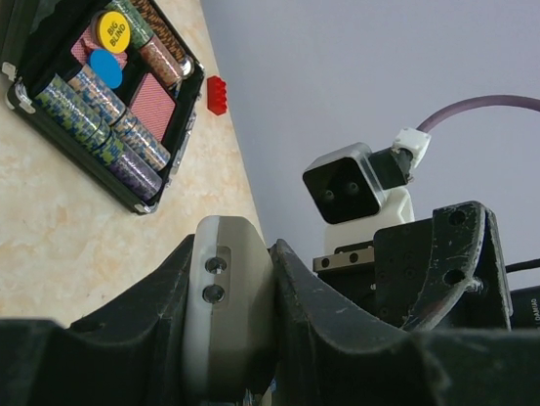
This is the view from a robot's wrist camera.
how far between the point at (291, 343) and the point at (28, 207)
[cm]
Answer: The distance is about 40.3 cm.
camera to the point at (518, 292) distance pls
[cm]
Answer: Estimated at 25.4 cm.
So how far is the point at (453, 312) from the point at (518, 292)? [cm]
Answer: The distance is about 9.6 cm.
depth from camera for the point at (63, 219)
[cm]
Answer: Estimated at 43.5 cm.
How far into the scene is the point at (453, 312), counting from the camera? [cm]
Answer: Roughly 18.4 cm.
